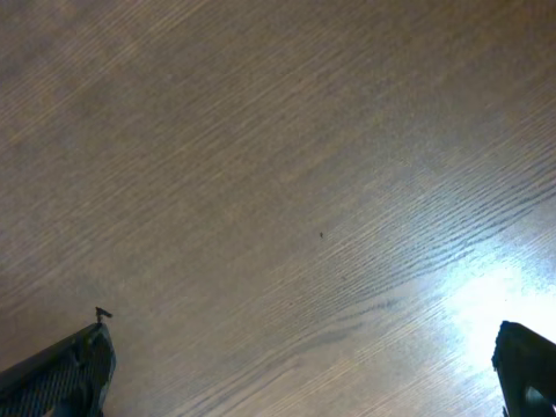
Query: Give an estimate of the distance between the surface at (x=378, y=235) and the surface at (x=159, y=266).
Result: 17.5 cm
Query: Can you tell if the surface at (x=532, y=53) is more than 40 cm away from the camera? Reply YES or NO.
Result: NO
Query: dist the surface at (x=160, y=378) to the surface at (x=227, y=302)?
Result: 8.6 cm
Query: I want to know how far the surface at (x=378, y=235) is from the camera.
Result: 29.7 cm
